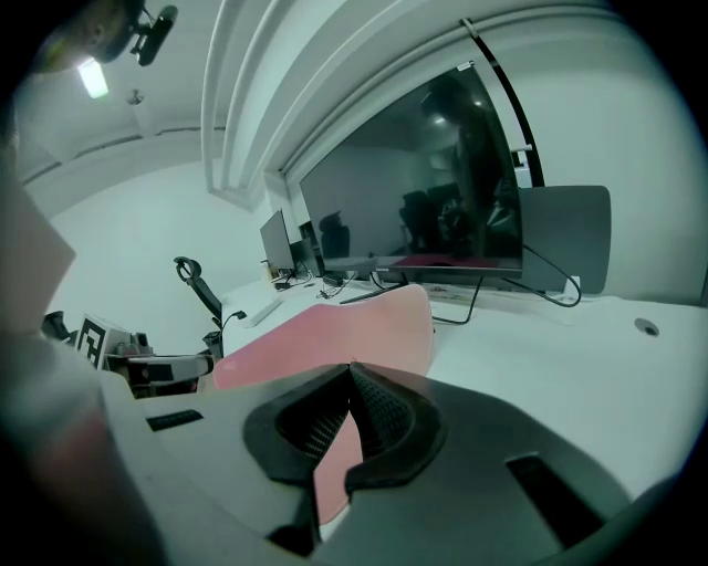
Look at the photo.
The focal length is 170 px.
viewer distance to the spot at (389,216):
35.9 centimeters
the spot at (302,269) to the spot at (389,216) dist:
89.8 centimeters
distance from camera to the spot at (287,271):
138.8 centimeters
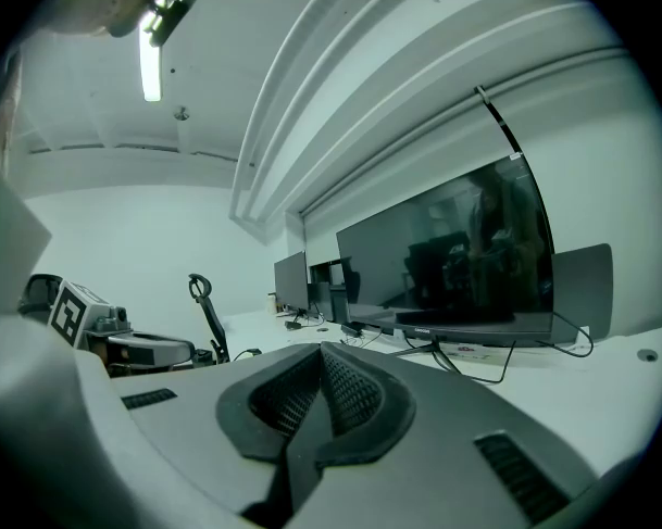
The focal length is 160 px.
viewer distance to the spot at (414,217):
39.7 centimeters
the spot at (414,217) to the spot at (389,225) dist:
8.1 centimeters
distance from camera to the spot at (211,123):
161.1 centimeters
